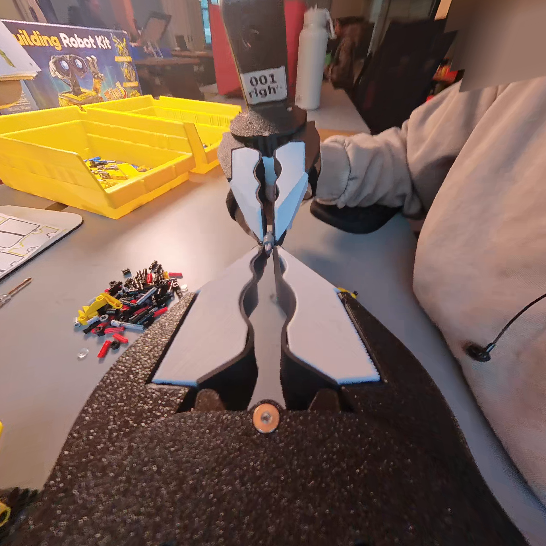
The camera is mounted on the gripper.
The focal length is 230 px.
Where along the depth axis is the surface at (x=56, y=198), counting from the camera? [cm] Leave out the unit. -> 38.7
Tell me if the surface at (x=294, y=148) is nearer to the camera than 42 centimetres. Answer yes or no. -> Yes
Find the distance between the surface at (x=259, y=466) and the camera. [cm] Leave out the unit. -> 4.5
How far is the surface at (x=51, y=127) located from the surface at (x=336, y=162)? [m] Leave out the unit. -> 0.566
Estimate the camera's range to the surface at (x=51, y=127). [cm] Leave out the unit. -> 46.0
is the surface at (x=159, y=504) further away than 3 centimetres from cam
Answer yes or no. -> Yes
